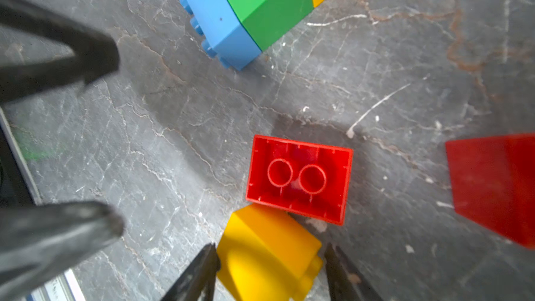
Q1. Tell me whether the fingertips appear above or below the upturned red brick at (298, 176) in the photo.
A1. below

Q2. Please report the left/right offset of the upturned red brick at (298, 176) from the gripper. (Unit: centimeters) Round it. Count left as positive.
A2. -1

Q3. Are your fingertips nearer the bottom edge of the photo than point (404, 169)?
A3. yes

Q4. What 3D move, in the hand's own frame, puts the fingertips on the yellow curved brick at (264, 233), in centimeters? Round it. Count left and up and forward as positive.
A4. (+1, +1, +0)

